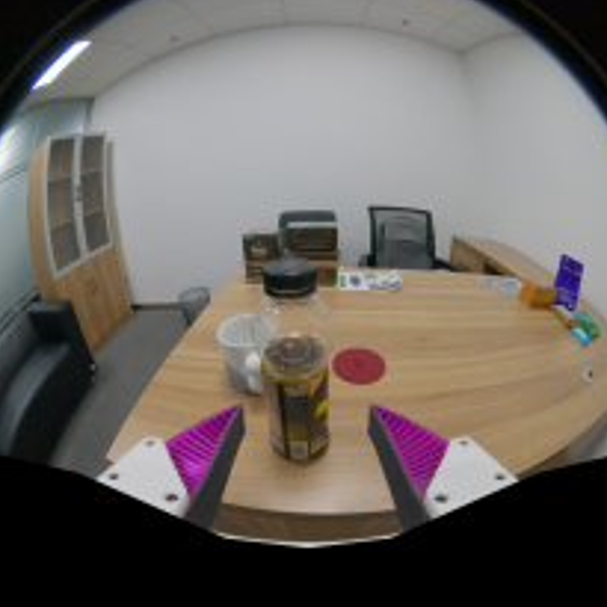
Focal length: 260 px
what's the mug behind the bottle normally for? It's for drinking hot drinks like coffee or tea.
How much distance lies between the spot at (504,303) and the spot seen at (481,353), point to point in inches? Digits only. 13.1
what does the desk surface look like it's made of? light wood or wood laminate
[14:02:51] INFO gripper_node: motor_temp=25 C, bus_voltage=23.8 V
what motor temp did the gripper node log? The gripper node logged a motor temp of 25 C.
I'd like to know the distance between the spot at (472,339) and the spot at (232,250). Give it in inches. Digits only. 71.8
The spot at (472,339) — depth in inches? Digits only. 18.2
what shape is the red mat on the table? round, a flat disc
